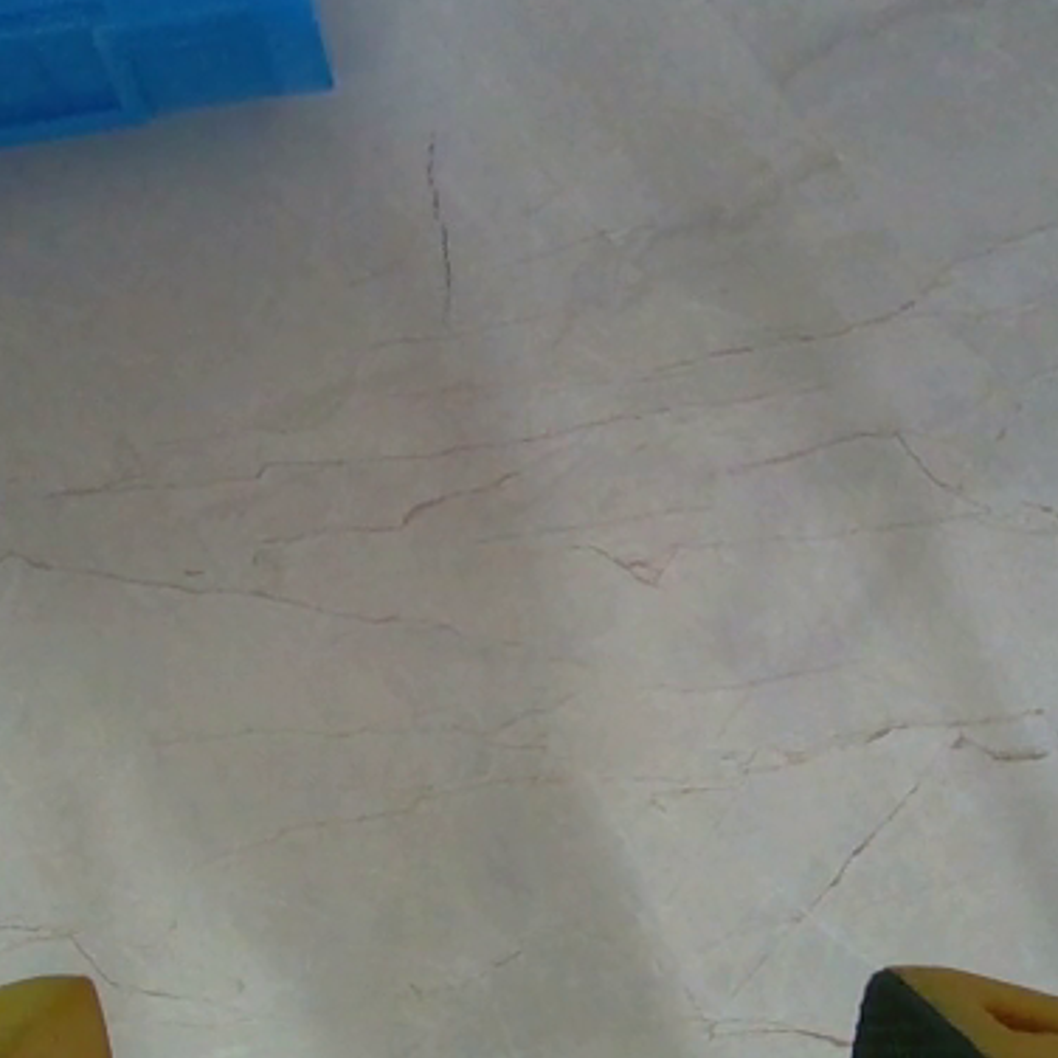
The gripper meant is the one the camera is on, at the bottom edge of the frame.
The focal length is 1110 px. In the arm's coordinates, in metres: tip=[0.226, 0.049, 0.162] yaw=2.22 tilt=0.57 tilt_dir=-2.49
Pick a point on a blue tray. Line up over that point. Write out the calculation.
Blue tray: at (125, 35)
Spot straight below the gripper: (480, 850)
Gap right in the image ≈ -0.065 m
Gap up in the image ≈ 0.157 m
Image right, in the arm's axes = (cos(yaw), sin(yaw)) = (cos(2.22), sin(2.22)) = (-0.605, 0.797)
Image up, in the arm's axes = (-sin(yaw), cos(yaw)) = (-0.797, -0.605)
Move = gap right · image right + gap up · image up = -0.065 · (-0.605, 0.797) + 0.157 · (-0.797, -0.605) = (-0.086, -0.147) m
Target = tip + move = (0.226, 0.049) + (-0.086, -0.147) = (0.140, -0.098) m
Length of the move = √((-0.086)² + (-0.147)²) = 0.170 m
Lined up before moving (within 0.02 m)? 0.170 ≥ 0.02, so no
